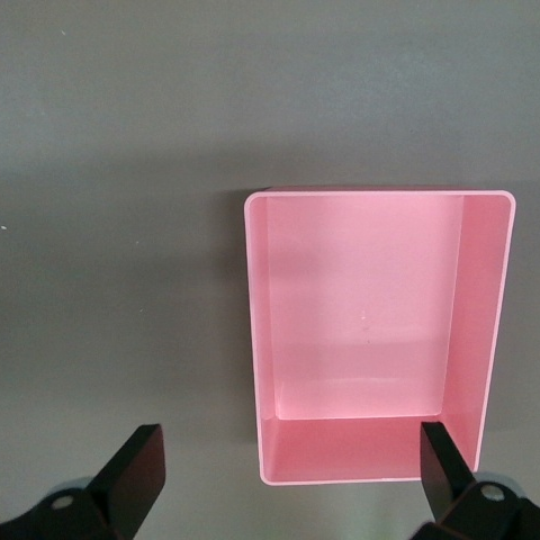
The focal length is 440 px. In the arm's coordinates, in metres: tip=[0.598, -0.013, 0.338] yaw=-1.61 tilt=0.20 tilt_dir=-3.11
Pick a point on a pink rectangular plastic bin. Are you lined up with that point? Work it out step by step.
Pink rectangular plastic bin: at (377, 284)
Spot straight below the gripper: (303, 231)
Error right in the picture ≈ 0.085 m
Error up in the picture ≈ -0.064 m
Picture right, in the arm's axes = (cos(yaw), sin(yaw)) = (cos(-1.61), sin(-1.61)) = (-0.039, -0.999)
Picture up, in the arm's axes = (-sin(yaw), cos(yaw)) = (0.999, -0.039)
Move = error right × picture right + error up × picture up = 0.085 × (-0.039, -0.999) + (-0.064) × (0.999, -0.039) = (-0.067, -0.082) m
New position = tip + move = (0.598, -0.013) + (-0.067, -0.082) = (0.531, -0.095) m
Distance to move = √((-0.067)² + (-0.082)²) = 0.106 m
Lined up (within 0.02 m)? 0.106 ≥ 0.02, so no
